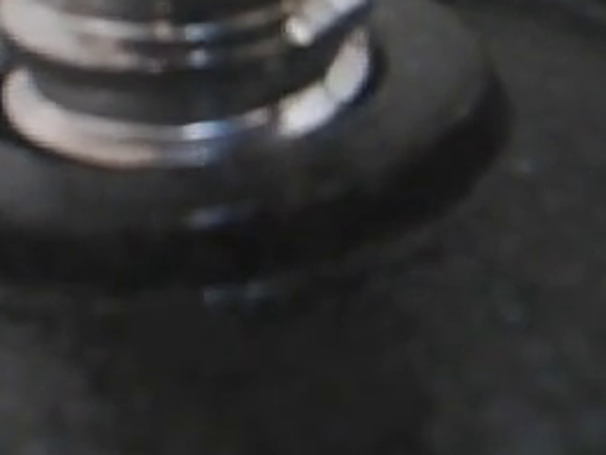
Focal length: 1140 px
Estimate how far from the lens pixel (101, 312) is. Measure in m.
~0.075 m.
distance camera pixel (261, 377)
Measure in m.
~0.069 m.
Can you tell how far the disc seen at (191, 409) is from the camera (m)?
~0.067 m.
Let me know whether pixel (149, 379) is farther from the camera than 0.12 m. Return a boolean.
False
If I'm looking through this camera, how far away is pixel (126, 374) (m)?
~0.069 m.
